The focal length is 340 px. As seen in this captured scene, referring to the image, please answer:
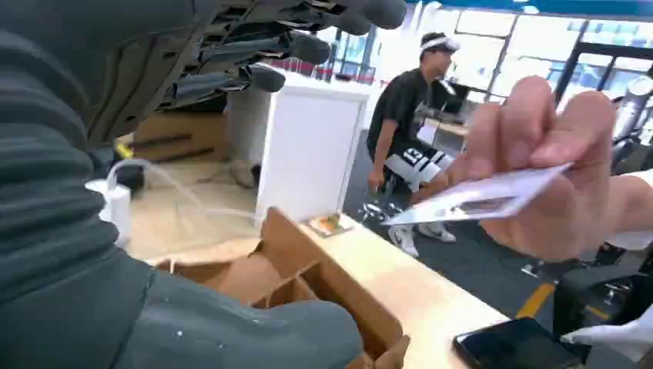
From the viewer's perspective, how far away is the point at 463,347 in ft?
1.15
